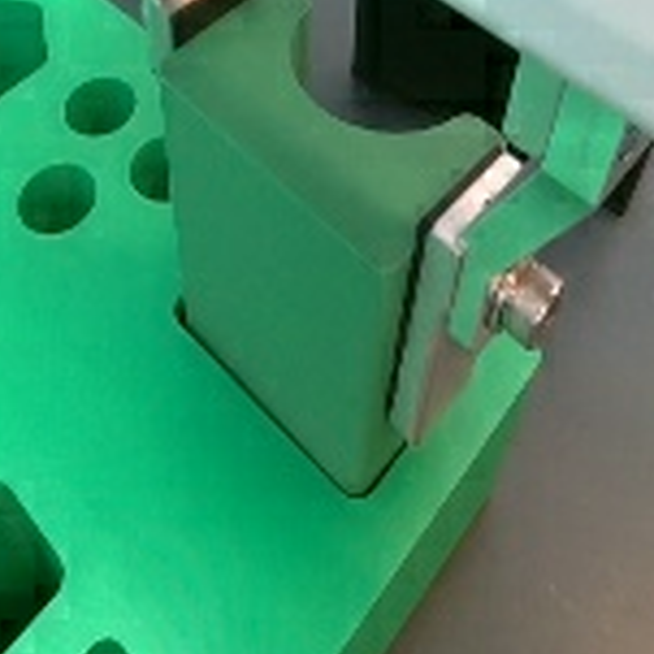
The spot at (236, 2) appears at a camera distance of 6 in.
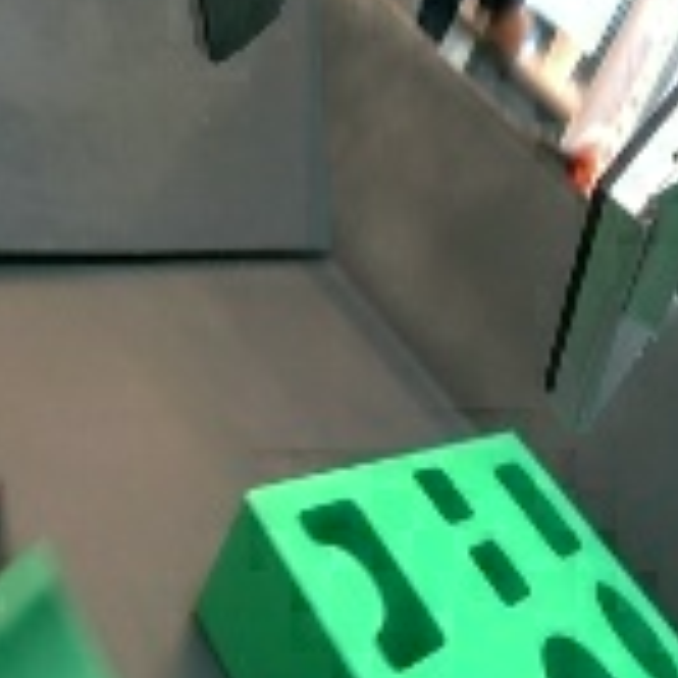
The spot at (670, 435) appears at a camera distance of 21 in.
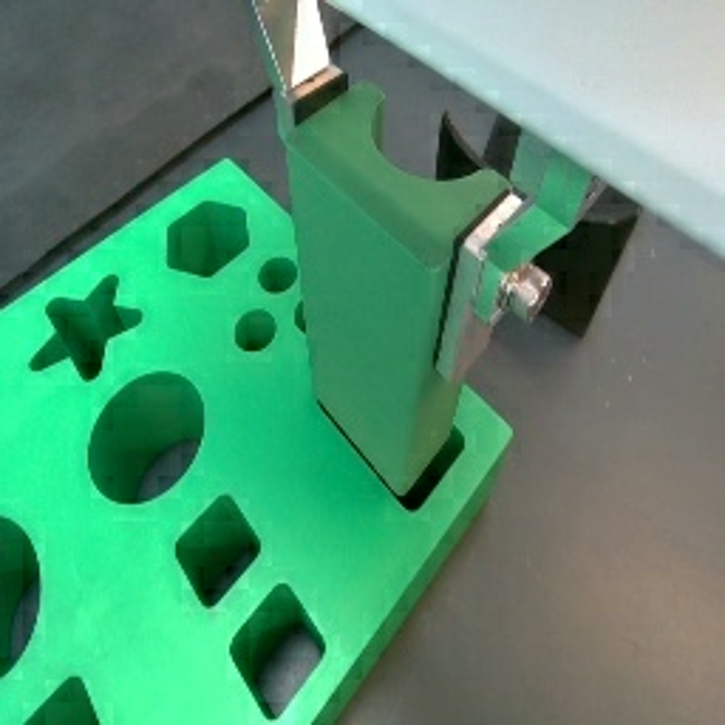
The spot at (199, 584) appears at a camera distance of 8 in.
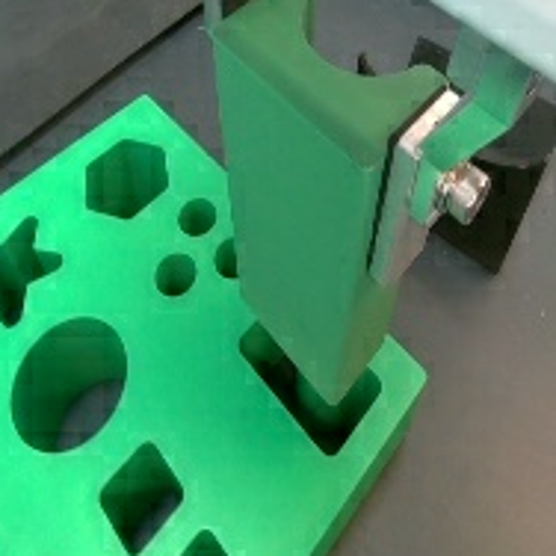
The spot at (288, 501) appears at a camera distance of 8 in.
